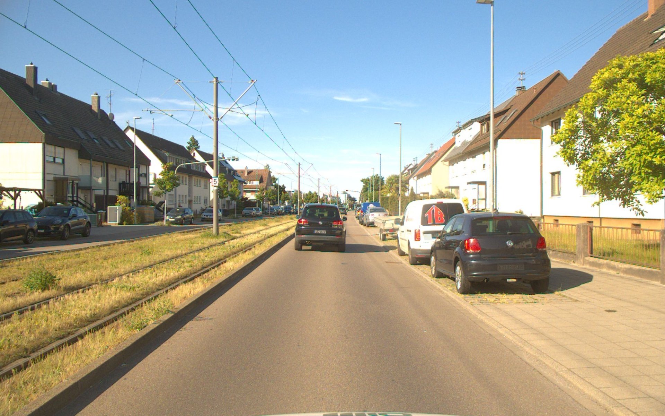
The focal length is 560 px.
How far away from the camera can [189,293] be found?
375 inches

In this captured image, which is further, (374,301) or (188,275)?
(188,275)

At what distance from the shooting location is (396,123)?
167ft

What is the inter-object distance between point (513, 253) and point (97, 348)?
7.02 metres

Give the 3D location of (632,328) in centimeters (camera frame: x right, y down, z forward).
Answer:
(370, 148, 702)

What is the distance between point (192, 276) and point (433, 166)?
60.3 meters

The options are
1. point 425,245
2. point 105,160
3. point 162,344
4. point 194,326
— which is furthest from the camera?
point 105,160

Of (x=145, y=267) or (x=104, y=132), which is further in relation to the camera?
(x=104, y=132)

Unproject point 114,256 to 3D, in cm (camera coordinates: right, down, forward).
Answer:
(-689, 151, 1723)

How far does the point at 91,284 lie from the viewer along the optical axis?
10907 mm

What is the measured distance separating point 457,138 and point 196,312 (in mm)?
52597

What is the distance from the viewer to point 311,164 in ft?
250

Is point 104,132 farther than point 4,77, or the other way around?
point 104,132

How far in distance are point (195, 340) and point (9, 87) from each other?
4854cm

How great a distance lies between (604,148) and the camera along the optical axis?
1376 cm

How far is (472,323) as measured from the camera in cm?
781

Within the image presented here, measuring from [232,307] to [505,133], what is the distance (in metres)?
35.8

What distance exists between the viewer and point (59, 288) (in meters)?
10.1

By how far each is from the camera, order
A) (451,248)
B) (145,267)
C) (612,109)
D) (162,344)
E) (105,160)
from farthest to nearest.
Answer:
(105,160)
(145,267)
(612,109)
(451,248)
(162,344)

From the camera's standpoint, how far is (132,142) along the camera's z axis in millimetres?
74109

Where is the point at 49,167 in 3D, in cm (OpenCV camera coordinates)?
(-2327, -284, 4503)

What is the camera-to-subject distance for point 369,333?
7139mm

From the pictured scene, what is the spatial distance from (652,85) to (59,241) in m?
26.8
